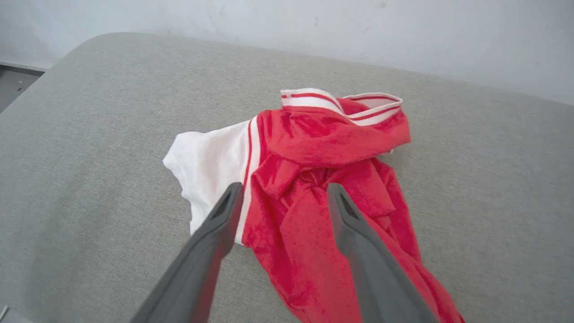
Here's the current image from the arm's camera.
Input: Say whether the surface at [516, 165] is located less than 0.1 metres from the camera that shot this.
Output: no
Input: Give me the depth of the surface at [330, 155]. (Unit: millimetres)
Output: 190 millimetres
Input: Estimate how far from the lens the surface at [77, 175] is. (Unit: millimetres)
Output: 274 millimetres
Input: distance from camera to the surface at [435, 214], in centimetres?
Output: 23.0 centimetres
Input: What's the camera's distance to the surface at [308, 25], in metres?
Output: 0.480 metres
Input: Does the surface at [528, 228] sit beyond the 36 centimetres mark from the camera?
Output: no
